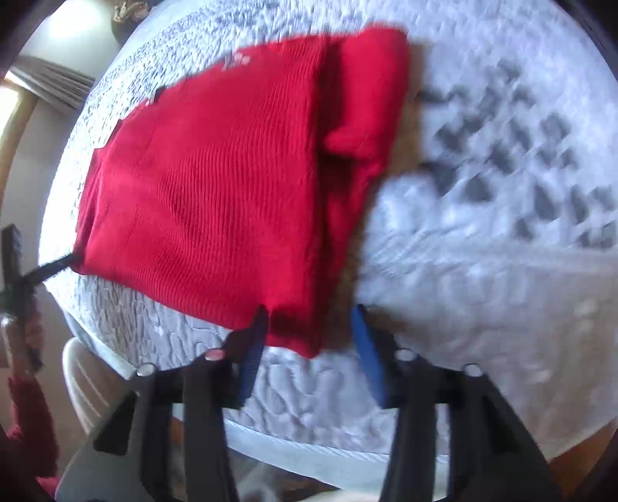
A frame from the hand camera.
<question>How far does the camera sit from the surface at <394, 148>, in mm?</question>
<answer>Approximately 128 mm.</answer>
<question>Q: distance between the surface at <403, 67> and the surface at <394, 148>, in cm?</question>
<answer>Around 6.5 cm.</answer>
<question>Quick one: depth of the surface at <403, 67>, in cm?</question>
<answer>The depth is 11.5 cm.</answer>
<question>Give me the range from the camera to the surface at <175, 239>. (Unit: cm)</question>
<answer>About 16.6 cm.</answer>
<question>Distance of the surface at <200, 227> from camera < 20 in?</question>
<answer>yes</answer>
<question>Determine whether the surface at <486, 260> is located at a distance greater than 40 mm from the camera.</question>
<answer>yes</answer>
